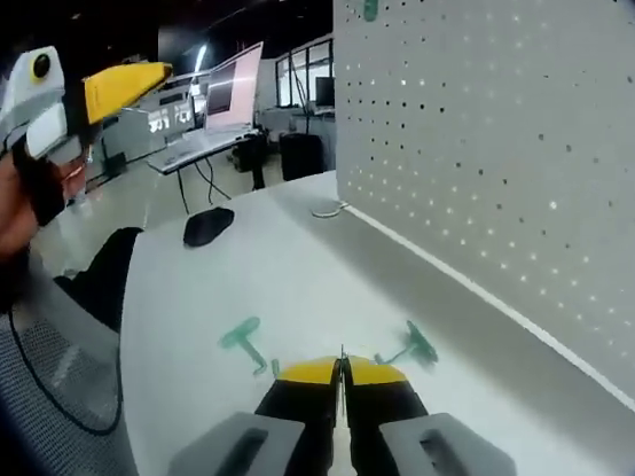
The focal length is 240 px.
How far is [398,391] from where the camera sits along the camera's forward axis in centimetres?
6.7

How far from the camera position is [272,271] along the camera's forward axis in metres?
0.288

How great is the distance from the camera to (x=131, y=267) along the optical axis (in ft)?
1.019

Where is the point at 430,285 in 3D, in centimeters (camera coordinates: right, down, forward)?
(12.5, 5.2, 24.6)

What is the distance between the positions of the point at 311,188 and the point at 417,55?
0.349 metres

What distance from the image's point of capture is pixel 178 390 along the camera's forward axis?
15.6cm

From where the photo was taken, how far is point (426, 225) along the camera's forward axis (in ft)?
0.871

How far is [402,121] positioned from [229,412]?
33.0 centimetres

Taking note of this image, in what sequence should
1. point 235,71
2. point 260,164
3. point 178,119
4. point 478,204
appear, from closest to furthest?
1. point 478,204
2. point 235,71
3. point 260,164
4. point 178,119

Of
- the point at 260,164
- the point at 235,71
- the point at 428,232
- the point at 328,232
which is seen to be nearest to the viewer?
the point at 428,232

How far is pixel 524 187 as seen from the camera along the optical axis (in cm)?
14.5

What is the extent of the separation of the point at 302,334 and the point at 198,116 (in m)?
5.264

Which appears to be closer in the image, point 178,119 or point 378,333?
point 378,333

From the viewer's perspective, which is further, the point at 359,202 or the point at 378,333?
the point at 359,202

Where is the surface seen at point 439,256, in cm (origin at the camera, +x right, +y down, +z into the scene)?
(14.4, 2.2, 26.1)

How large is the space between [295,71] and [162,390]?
572.4cm

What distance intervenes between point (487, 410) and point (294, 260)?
26.5 centimetres

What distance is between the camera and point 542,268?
5.71 inches

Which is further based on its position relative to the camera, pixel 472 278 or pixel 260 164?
pixel 260 164

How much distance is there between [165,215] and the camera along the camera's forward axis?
97.58 inches

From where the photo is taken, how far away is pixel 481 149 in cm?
17.1

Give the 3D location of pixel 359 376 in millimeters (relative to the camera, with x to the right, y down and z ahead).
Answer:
(15, 52, 80)

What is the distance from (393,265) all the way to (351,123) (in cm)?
20.8
